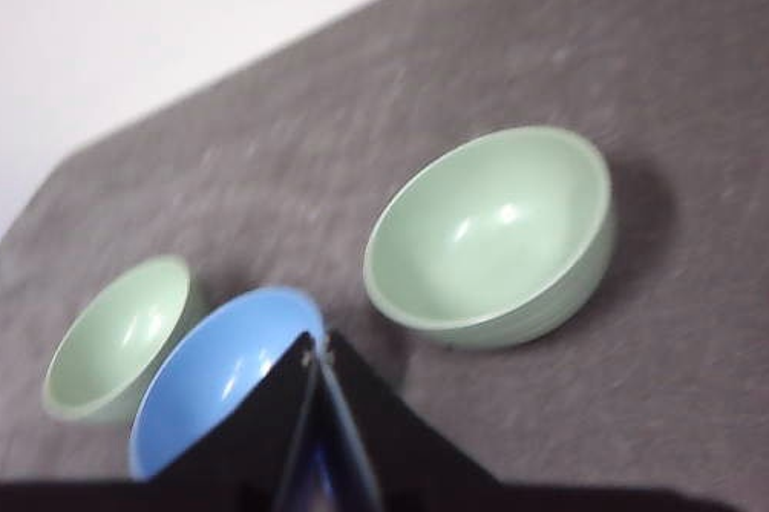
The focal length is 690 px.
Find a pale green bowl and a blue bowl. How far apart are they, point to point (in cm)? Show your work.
Pale green bowl: pixel (494, 244), depth ≈ 41.2 cm
Blue bowl: pixel (224, 356), depth ≈ 45.0 cm
Offset in the image plane ≈ 18.2 cm
Depth offset = 45.0 − 41.2 = 3.8 cm
Distance = √(offset in the image plane² + depth offset²) = √(18.2² + 3.8²) = 18.6 cm
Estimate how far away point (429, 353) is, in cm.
39.7
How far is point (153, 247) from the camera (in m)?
0.706
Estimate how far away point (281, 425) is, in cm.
9.3
